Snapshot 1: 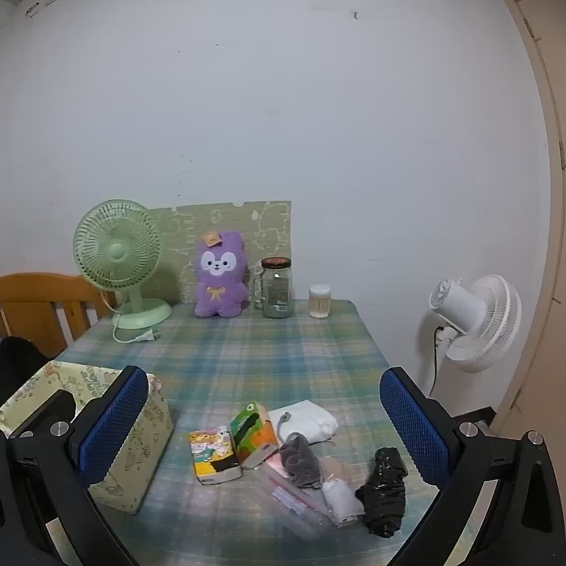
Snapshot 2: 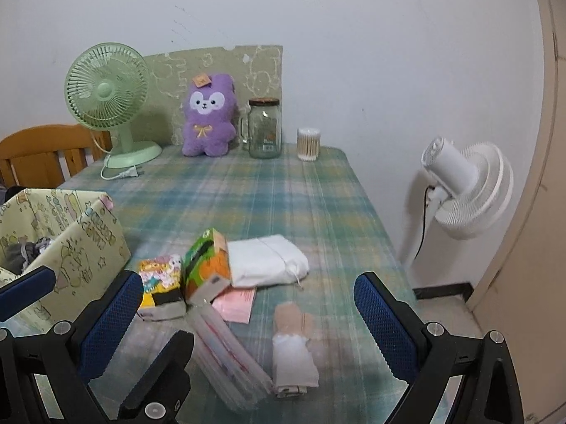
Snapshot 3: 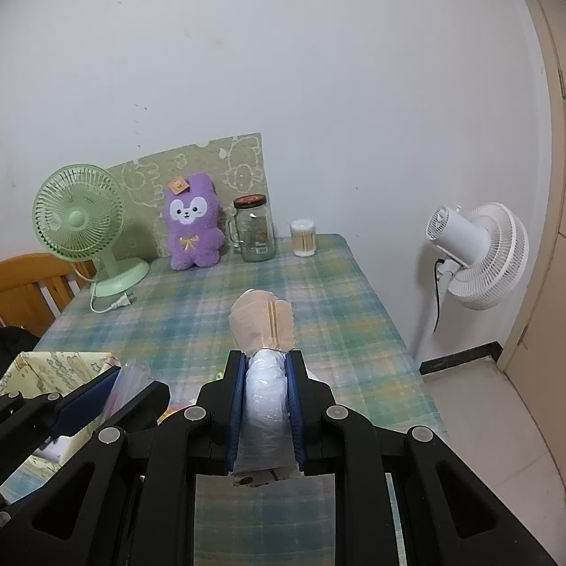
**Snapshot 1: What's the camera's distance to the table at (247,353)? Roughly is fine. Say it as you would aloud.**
Twenty-one inches

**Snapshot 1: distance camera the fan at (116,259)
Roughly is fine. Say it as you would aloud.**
Twenty-two inches

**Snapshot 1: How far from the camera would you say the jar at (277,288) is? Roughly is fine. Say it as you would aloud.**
Twenty-six inches

